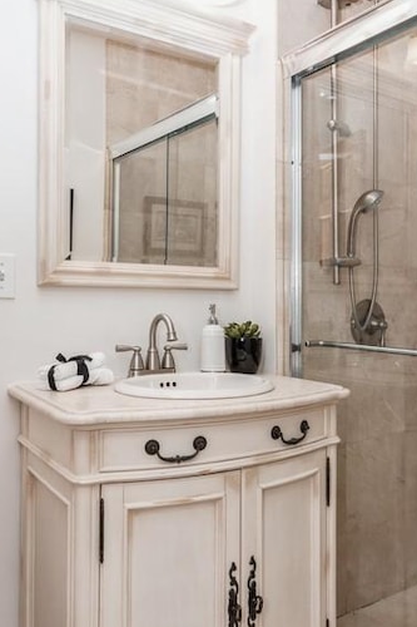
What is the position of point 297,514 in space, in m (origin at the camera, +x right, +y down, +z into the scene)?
(0.21, 0.48, 1.35)

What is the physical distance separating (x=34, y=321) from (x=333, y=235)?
3.15ft

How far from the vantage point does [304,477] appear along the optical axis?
1.37m

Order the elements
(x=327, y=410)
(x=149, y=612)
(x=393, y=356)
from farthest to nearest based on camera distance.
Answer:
(x=393, y=356)
(x=327, y=410)
(x=149, y=612)

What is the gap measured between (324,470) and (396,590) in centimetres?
58

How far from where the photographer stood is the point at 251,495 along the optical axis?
4.11 ft

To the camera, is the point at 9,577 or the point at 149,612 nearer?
the point at 149,612

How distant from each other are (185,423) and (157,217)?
0.74 metres

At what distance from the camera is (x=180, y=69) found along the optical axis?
175cm

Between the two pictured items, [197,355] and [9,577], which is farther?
[197,355]

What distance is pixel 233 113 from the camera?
184 cm

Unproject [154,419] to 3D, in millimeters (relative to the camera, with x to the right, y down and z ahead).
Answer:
(-106, 208, 1118)

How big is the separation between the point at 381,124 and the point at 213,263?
66cm

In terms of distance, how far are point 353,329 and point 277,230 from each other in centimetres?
41

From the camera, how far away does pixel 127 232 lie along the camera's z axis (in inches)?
64.5

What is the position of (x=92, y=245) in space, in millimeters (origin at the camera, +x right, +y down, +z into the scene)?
(-322, -188, 1580)

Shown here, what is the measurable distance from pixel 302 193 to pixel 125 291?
696 millimetres

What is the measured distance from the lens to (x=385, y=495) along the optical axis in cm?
177

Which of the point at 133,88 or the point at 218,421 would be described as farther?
the point at 133,88

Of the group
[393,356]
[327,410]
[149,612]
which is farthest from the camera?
[393,356]

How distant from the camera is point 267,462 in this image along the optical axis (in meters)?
1.28

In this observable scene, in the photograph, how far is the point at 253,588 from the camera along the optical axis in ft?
4.09

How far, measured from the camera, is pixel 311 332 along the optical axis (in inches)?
73.2
